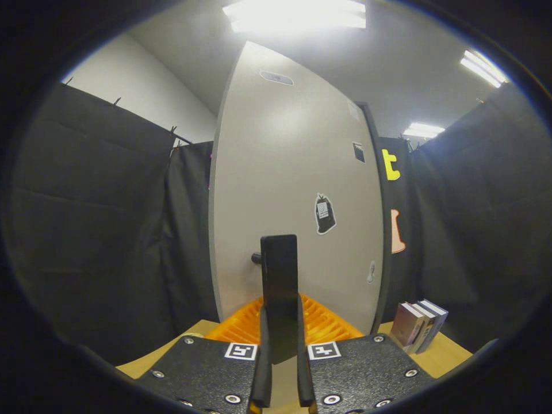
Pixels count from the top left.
If I'm looking through this camera, how far away is the flat black slab at 279,276? In centimeters, please. No need to be exact.
Answer:
12 cm
Is the surface at 237,264 or the surface at 175,186 the nearer one?
Answer:
The surface at 237,264
Need the closer of the surface at 412,142 and the surface at 150,302 to the camera.
Answer:
The surface at 150,302
What distance separates the surface at 195,107 from the camera? In centimeters, please. No need to be exact.
Answer:
171 cm
Which of the surface at 181,329 and the surface at 323,75 is the camera farther from?
Answer:
The surface at 323,75
Please determine how far apart the surface at 175,186 and the surface at 412,142 are. In centimeters, please. No need to be exact.
Answer:
180 cm
Please give distance of the surface at 181,329 from the flat black slab at 279,276. In centimeters, please. No need to be exact.
Answer:
112 cm
